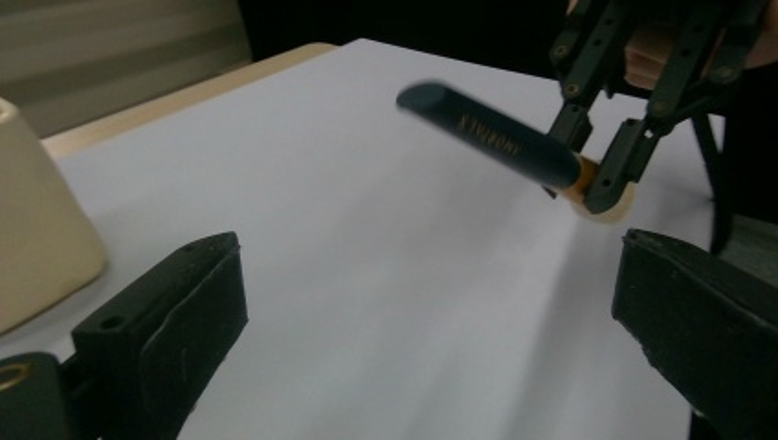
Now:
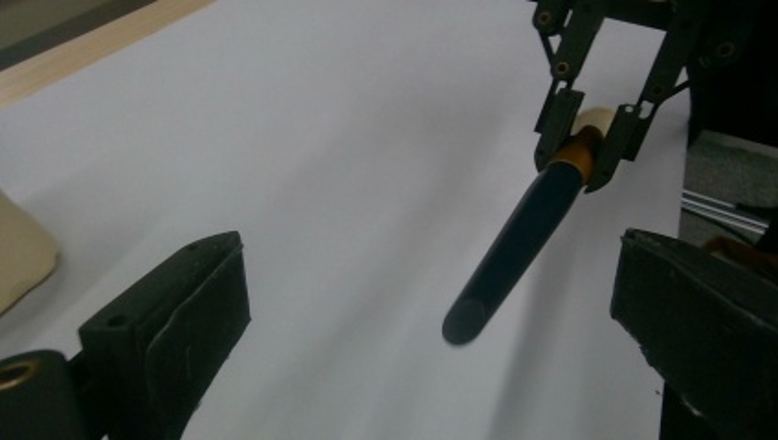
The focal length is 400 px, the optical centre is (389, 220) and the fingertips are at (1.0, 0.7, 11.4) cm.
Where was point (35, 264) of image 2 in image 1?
[84, 266]
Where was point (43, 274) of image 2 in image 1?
[90, 276]
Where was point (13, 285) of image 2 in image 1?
[62, 281]
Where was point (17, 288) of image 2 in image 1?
[66, 285]
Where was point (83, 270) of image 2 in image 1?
[124, 277]
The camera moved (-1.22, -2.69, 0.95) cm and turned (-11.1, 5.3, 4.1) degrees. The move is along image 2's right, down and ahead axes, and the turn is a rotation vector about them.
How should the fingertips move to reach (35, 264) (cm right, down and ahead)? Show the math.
Same point in image 1: (84, 266)
Lens distortion: small
With the camera's turn undone = (84, 266) rotated by (11.1, -5.3, -4.1) degrees = (26, 213)
Parallax in y = 213 − 264 = -51 px
Pixels from centre = 213 − 220 = -7 px
Depth = (focal length × move down − pixels from centre × move ahead) / parallax = (400 × (-2.69) − (-7) × 0.95) / (-51) = (-1076 − (-6.65)) / (-51) = -1069.35 / (-51) = 21.0 cm
Right of the camera ≈ -18.8 cm
Down from the camera ≈ 2.4 cm
From the fingertips = (right, down, depth) − fingertips = (-18.8, 2.4, 21.0) − (1.0, 0.7, 11.4) = (-19.8, 1.7, 9.6) cm
Between the fingers? no
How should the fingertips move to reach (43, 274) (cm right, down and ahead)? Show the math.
Same point in image 1: (90, 276)
Lens distortion: small
With the camera's turn undone = (90, 276) rotated by (11.1, -5.3, -4.1) degrees = (35, 223)
Parallax in y = 223 − 274 = -51 px
Pixels from centre = 223 − 220 = 3 px
Depth = (focal length × move down − pixels from centre × move ahead) / parallax = (400 × (-2.69) − 3 × 0.95) / (-51) = (-1076 − 2.85) / (-51) = -1078.85 / (-51) = 21.2 cm
Right of the camera ≈ -18.6 cm
Down from the camera ≈ 2.9 cm
From the fingertips = (right, down, depth) − fingertips = (-18.6, 2.9, 21.2) − (1.0, 0.7, 11.4) = (-19.6, 2.2, 9.8) cm
Between the fingers? no
